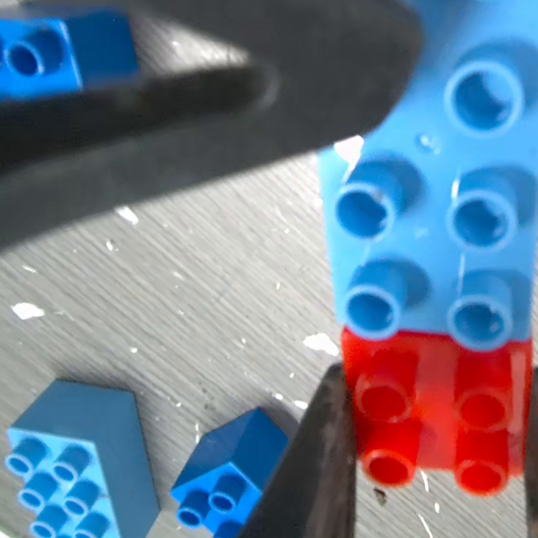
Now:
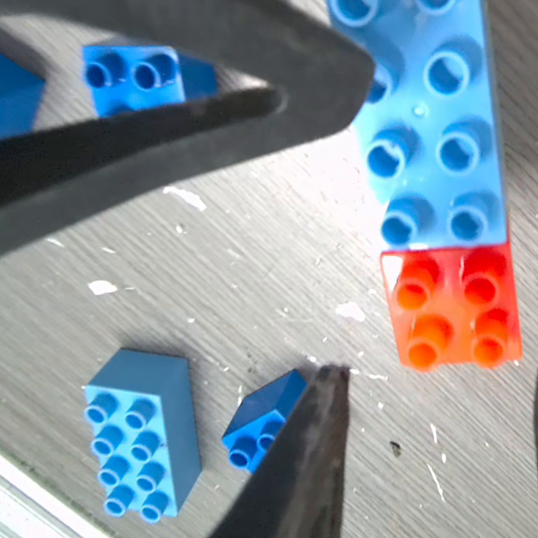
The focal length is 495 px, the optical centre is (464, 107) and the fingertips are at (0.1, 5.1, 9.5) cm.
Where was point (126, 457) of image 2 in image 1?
[62, 508]
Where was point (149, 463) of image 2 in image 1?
[89, 516]
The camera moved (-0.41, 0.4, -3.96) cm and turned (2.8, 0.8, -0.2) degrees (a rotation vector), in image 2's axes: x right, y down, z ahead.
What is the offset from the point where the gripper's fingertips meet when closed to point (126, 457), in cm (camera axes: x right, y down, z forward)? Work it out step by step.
Same point in image 1: (62, 508)
Lens distortion: small
Without the rotation = (62, 508) rotated by (-2.8, -0.8, 0.2) degrees = (31, 553)
Shift in y = 553 - 457 = 96 px
Pixels from centre = 553 - 107 = 446 px
Depth = (focal length * move down - pixels from centre * move ahead) / shift = (495 * 0.4 - 446 * (-3.96)) / 96 = (198 - (-1766.16)) / 96 = 1964.16 / 96 = 20.5 cm
Right of the camera ≈ -14.0 cm
Down from the camera ≈ 13.5 cm
Offset = (right, down, depth) - fingertips = (-14.0, 13.5, 20.5) - (0.1, 5.1, 9.5) = (-14.1, 8.4, 11.0) cm
Would closing now pinch that exact spot? no
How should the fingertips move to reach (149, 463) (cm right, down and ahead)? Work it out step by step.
Same point in image 1: (89, 516)
Lens distortion: small
Without the rotation = (89, 516) rotated by (-2.8, -0.8, 0.2) degrees = (60, 562)
Shift in y = 562 - 463 = 99 px
Pixels from centre = 562 - 107 = 455 px
Depth = (focal length * move down - pixels from centre * move ahead) / shift = (495 * 0.4 - 455 * (-3.96)) / 99 = (198 - (-1801.8)) / 99 = 1999.8 / 99 = 20.2 cm
Right of the camera ≈ -12.9 cm
Down from the camera ≈ 13.6 cm
Offset = (right, down, depth) - fingertips = (-12.9, 13.6, 20.2) - (0.1, 5.1, 9.5) = (-13.0, 8.5, 10.7) cm
Would closing now pinch that exact spot? no
